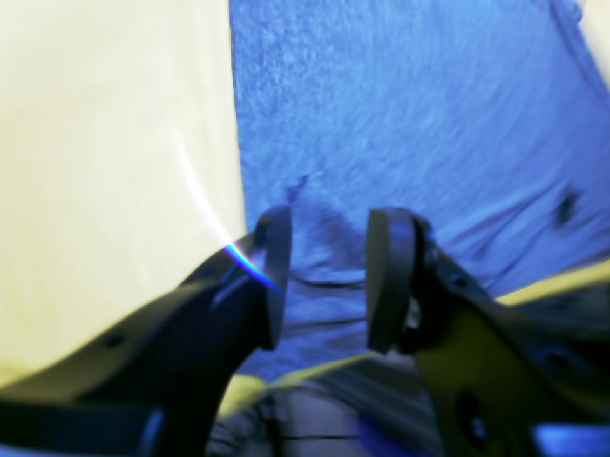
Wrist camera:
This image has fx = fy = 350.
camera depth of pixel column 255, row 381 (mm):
257
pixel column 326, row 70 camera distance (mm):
288
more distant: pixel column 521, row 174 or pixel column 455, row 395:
pixel column 521, row 174
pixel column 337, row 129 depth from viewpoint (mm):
293
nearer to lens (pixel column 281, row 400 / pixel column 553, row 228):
pixel column 281, row 400
